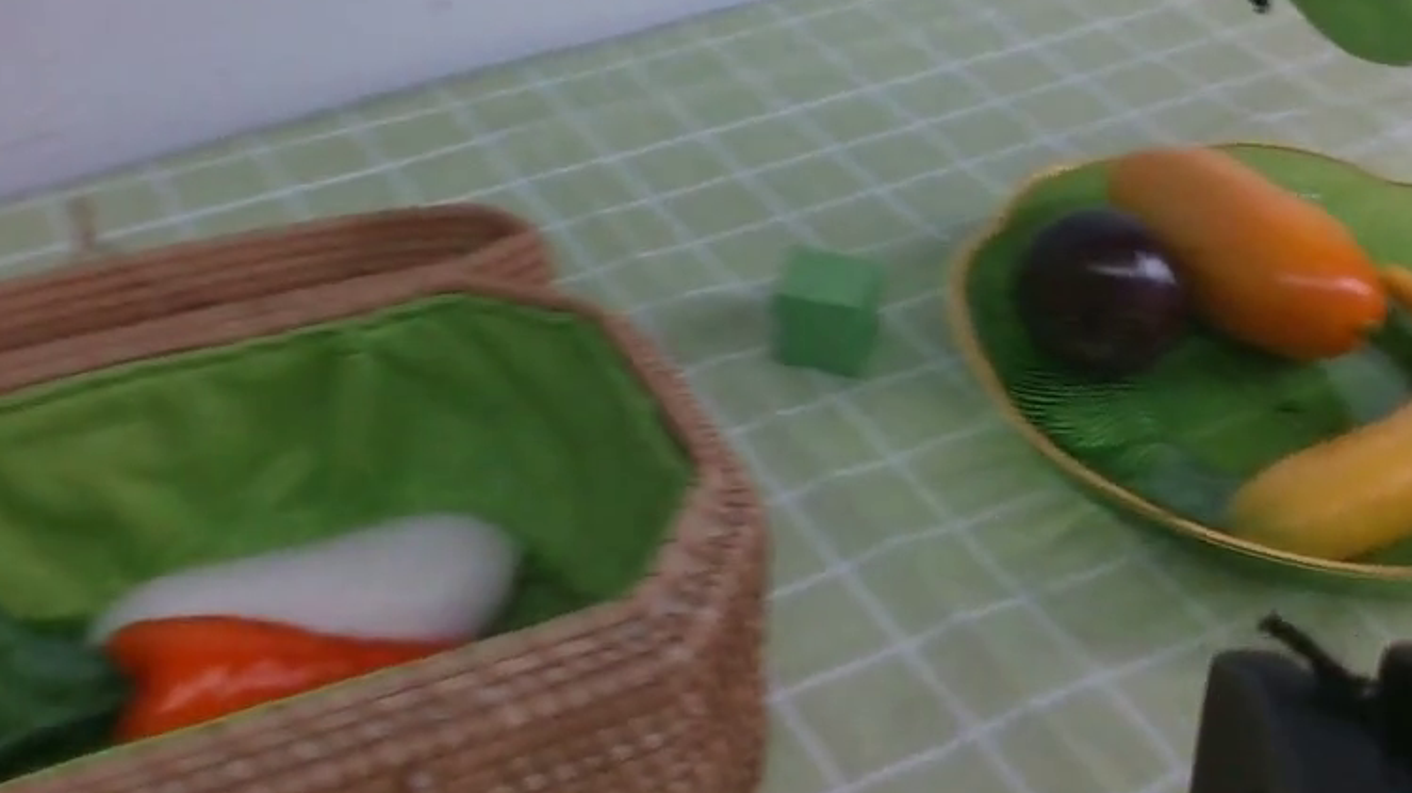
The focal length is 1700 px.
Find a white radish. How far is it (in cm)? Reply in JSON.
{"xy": [408, 581], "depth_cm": 48.0}
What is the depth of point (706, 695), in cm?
39.4
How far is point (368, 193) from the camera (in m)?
0.739
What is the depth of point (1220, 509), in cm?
56.1
